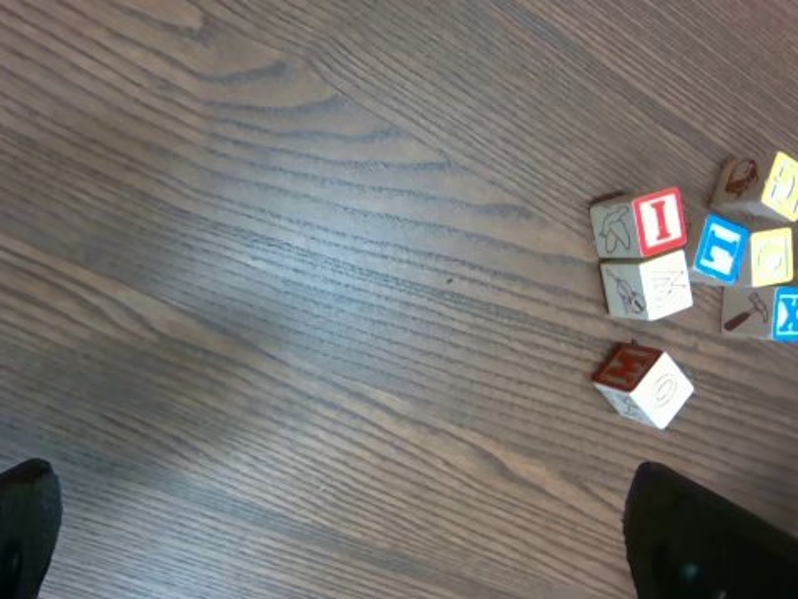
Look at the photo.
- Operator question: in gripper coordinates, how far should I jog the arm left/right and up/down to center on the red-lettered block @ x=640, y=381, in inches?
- Right by 6.2in and down by 3.4in
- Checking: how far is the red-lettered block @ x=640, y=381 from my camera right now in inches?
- 10.8in
